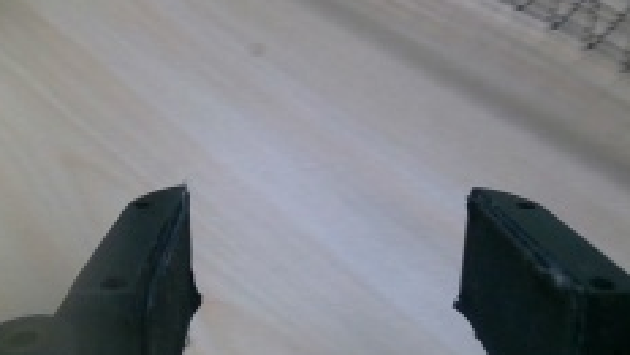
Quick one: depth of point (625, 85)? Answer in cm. about 18.3 centimeters
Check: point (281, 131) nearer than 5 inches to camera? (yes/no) no
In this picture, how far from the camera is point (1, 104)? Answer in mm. about 239 millimeters
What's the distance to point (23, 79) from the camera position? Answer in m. about 0.244 meters
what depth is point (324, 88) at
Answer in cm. about 20.6 centimeters
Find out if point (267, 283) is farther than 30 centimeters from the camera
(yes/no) no
